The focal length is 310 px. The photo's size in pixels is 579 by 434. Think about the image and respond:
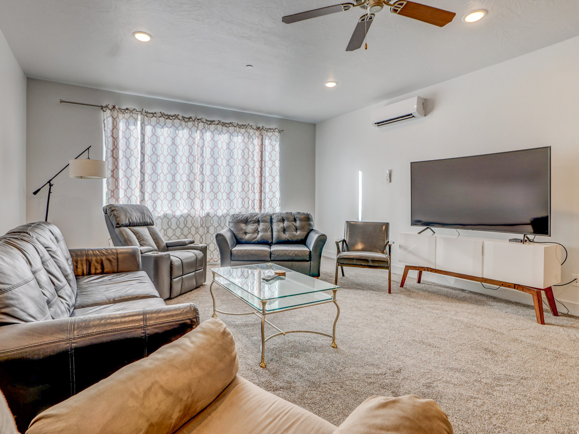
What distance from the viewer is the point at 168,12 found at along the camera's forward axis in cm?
247

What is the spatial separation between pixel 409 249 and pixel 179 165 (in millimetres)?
3534

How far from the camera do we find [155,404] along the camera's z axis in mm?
722

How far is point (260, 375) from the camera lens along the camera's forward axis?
1.88 meters

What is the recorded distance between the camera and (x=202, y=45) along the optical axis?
3.02 m

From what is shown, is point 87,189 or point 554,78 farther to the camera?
point 87,189

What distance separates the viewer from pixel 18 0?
230 centimetres

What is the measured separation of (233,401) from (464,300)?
3258mm

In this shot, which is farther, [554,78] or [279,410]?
[554,78]

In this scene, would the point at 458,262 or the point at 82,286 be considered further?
the point at 458,262

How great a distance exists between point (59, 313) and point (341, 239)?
4.73 meters

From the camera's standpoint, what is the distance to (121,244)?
3360 millimetres

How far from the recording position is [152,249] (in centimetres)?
336

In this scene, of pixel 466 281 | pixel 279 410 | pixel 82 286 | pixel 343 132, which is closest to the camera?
pixel 279 410

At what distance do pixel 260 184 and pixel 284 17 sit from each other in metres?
3.55

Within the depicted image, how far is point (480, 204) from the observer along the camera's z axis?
134 inches

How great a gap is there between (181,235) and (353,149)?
3.22 metres

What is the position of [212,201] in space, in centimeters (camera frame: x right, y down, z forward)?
(-128, -25, 508)

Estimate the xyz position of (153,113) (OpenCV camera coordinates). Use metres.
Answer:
(-2.03, -1.55, 4.52)

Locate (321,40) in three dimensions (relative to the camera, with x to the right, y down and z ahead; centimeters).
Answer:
(30, -168, 294)

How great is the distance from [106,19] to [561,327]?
4674 millimetres

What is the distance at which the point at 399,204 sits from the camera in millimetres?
4624

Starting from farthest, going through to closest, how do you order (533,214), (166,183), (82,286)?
(166,183)
(533,214)
(82,286)
